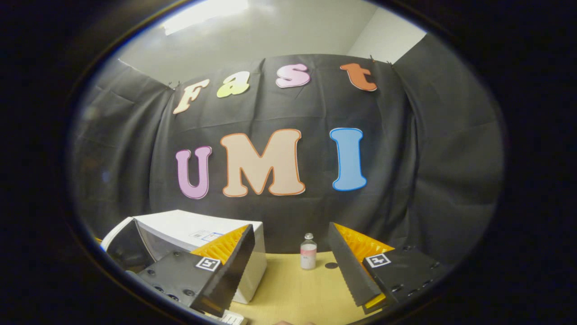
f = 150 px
Query: Find the small bottle. Give the pixel, then the depth in cm.
Result: (308,252), 42 cm
Query: At what distance from the camera does the surface at (180,178) appear? Roughly is fine.
Result: Approx. 65 cm.
Query: Say the depth of the tape measure. Roughly is fine.
Result: I can't tell, because I don't see any tape measure.
Query: Is the surface at (246,99) at less than 160 cm from the camera? Return a boolean.
Result: True
